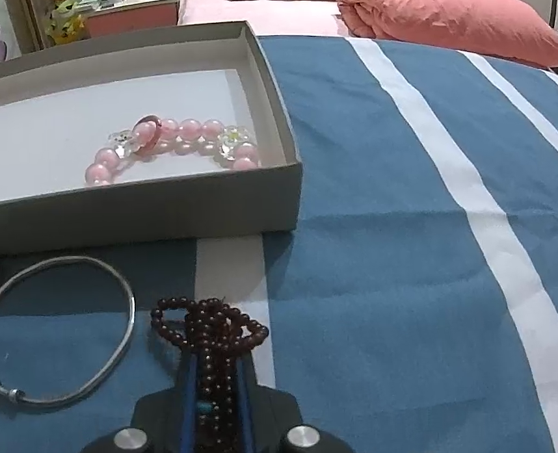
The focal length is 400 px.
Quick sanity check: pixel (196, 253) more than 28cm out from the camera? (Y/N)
N.
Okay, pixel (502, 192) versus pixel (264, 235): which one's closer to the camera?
That would be pixel (264, 235).
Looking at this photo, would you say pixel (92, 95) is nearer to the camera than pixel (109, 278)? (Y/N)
N.
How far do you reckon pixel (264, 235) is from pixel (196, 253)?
approx 3.0cm
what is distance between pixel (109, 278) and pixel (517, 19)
Just about 133.3cm.
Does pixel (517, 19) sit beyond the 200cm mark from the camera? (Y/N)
N.
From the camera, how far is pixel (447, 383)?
It's roughly 12.5cm from the lens.
